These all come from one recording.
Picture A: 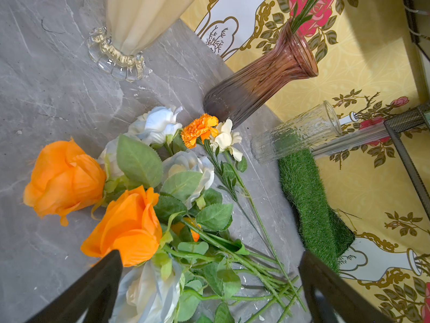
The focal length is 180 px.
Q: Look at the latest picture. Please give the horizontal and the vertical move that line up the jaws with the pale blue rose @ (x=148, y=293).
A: 5.3 cm to the left, 8.7 cm down
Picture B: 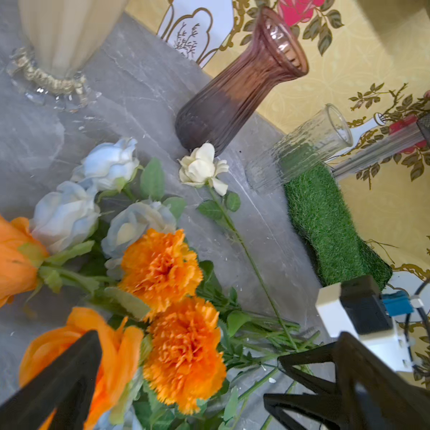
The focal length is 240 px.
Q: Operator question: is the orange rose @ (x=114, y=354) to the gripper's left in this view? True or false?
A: True
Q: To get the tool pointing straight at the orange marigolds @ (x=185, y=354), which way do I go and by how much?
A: 2.2 cm to the left, 8.7 cm down
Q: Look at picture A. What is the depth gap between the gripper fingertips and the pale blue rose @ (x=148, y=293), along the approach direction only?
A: 3.2 cm
